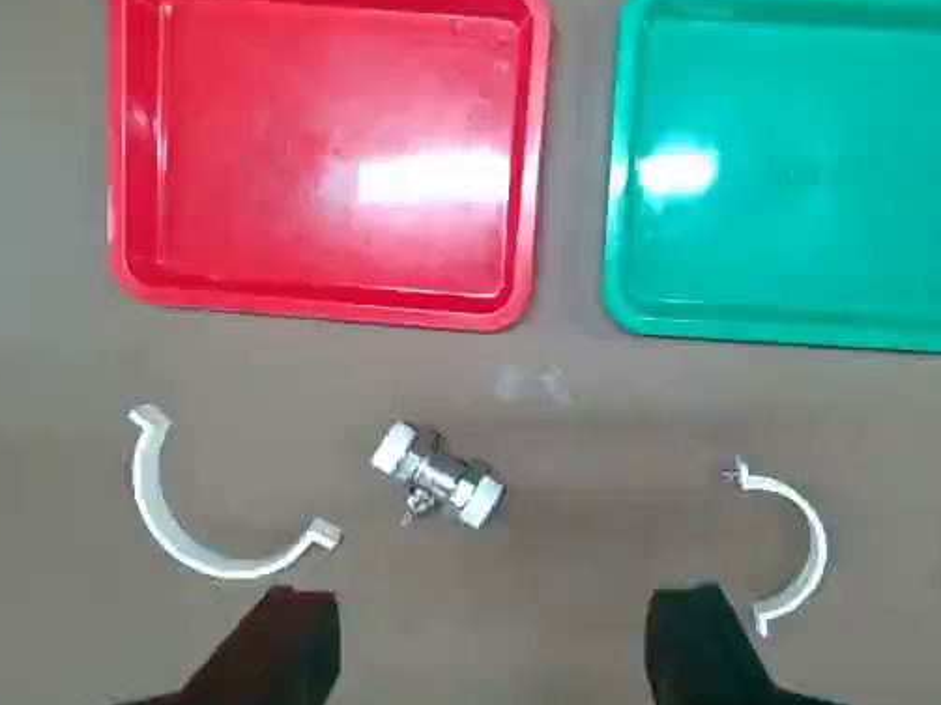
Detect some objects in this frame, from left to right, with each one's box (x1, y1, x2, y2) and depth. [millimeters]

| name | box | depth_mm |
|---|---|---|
| white curved plastic clip | [129, 404, 342, 580] | 608 |
| metal valve | [370, 421, 505, 529] | 568 |
| white curved plastic clip | [724, 458, 829, 638] | 597 |

